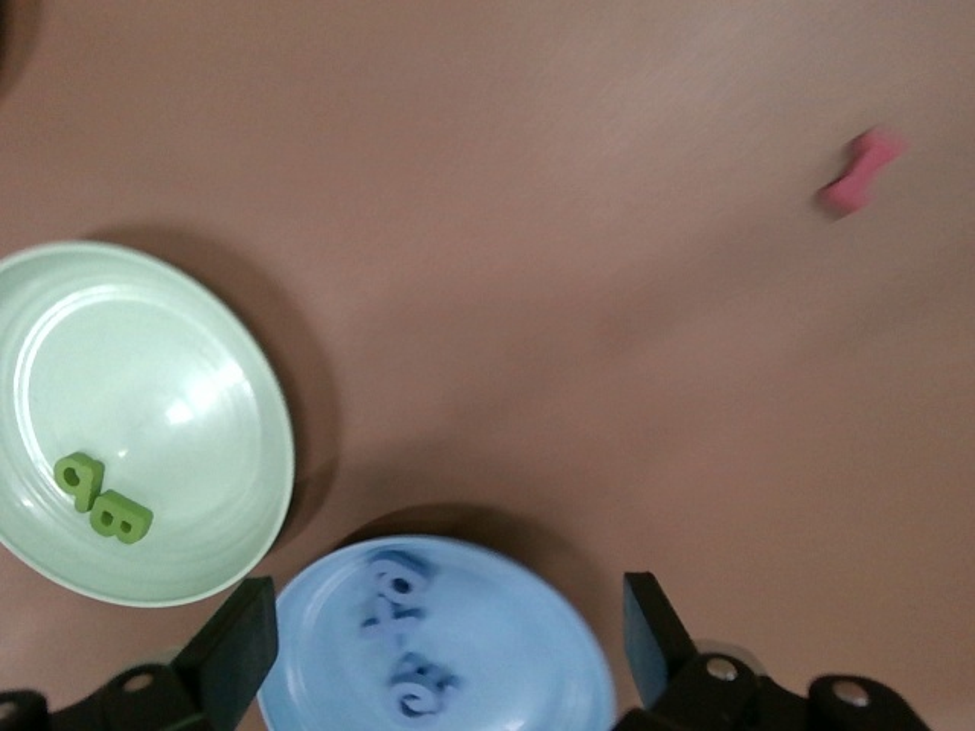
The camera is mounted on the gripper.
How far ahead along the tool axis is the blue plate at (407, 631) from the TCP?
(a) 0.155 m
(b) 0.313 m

a

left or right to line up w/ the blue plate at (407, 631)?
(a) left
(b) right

a

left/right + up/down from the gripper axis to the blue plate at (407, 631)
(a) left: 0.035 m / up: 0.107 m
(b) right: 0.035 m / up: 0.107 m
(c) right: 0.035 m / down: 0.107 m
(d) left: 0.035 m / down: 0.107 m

d

